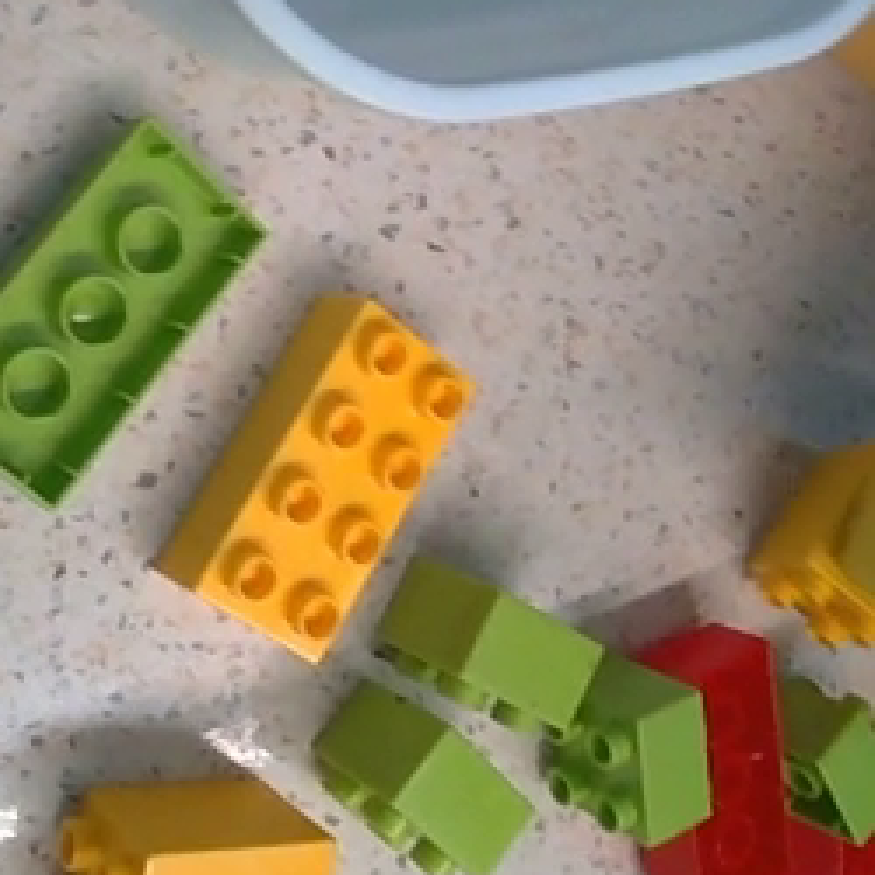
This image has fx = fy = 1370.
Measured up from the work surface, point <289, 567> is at 0.019 meters.
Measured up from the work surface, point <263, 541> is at 0.020 meters.
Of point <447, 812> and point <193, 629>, point <447, 812> is higher.
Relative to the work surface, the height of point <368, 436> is 0.022 meters.
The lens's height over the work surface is 0.237 meters.
